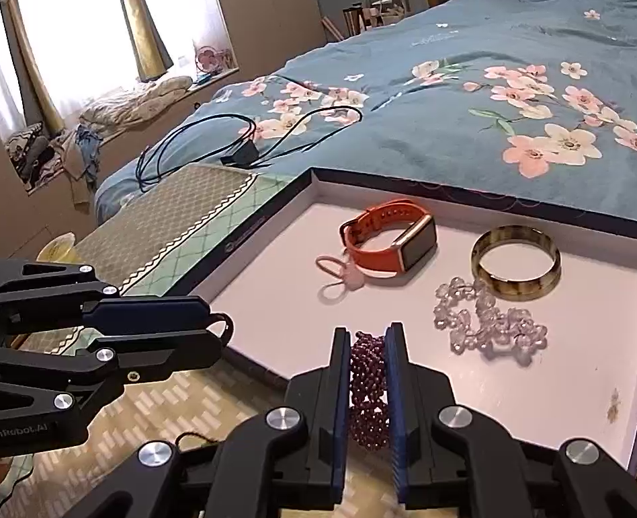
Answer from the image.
**What's the distance from my viewpoint to the surface at x=466, y=446 in centimetres? Just the number.**
7.1

**Range to the surface at x=136, y=332 in centimetres? Just the number.**
17.8

**Check if the surface at x=470, y=73 is closer to camera than the surface at x=52, y=122. Write 1 for yes and 0 for no.**
1

